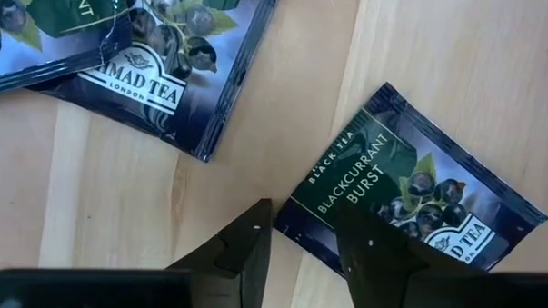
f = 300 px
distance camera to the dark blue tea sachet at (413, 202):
95 mm
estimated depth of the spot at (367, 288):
81 mm
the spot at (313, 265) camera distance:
99 mm
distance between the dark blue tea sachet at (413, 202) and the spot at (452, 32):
56 mm
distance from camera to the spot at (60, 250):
92 mm
